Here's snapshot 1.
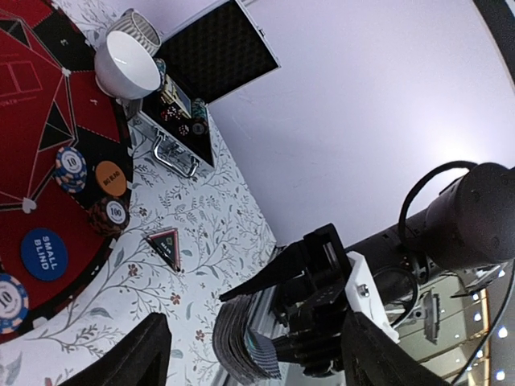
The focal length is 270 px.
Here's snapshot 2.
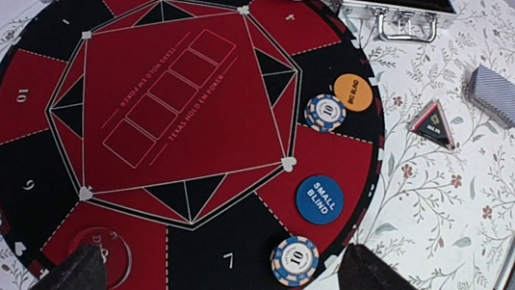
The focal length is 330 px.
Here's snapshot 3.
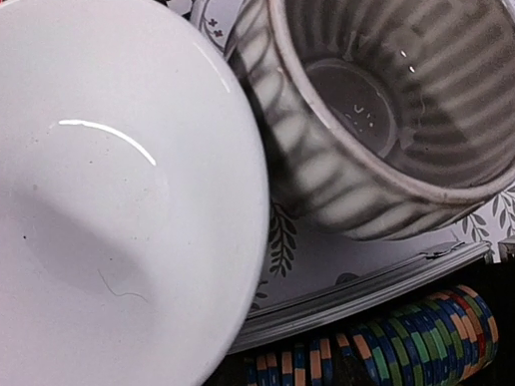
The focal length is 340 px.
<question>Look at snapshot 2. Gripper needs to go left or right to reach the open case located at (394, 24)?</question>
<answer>Right.</answer>
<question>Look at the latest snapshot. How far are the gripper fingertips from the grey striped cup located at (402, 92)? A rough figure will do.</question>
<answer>12 cm.</answer>
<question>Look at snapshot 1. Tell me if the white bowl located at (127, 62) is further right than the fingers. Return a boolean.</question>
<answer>False</answer>
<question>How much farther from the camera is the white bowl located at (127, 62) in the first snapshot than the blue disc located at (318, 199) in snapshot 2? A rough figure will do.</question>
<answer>9 cm.</answer>
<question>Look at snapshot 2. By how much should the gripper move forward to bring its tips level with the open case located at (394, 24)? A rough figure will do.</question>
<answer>36 cm.</answer>
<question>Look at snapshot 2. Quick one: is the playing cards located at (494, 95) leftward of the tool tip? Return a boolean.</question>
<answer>False</answer>
